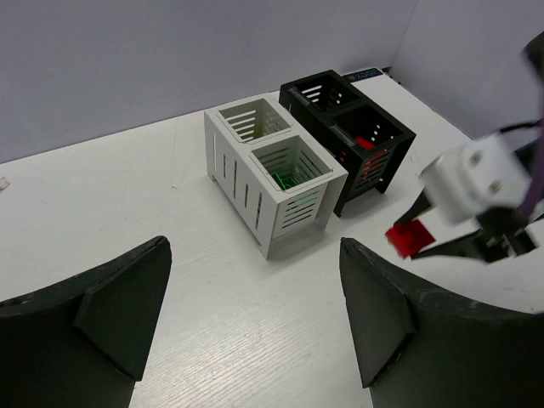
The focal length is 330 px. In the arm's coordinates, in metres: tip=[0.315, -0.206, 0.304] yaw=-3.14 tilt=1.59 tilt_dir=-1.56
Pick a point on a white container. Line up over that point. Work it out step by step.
White container: pixel (256, 142)
Where the gripper would land: (235, 390)
Gap right in the picture: about 0.005 m
Gap up in the picture: about 0.259 m
Picture right, in the arm's axes = (cos(yaw), sin(yaw)) = (cos(-3.14), sin(-3.14)) = (-1.000, -0.002)
Picture up, in the arm's axes = (-sin(yaw), cos(yaw)) = (0.002, -1.000)
Move = gap right * picture right + gap up * picture up = 0.005 * (-1.000, -0.002) + 0.259 * (0.002, -1.000) = (-0.004, -0.259) m
New position = tip + move = (0.315, -0.206) + (-0.004, -0.259) = (0.311, -0.465) m
Length of the move = sqrt((-0.004)^2 + (-0.259)^2) = 0.259 m
Lined up before the move (within 0.02 m)? 0.259 >= 0.02, so no
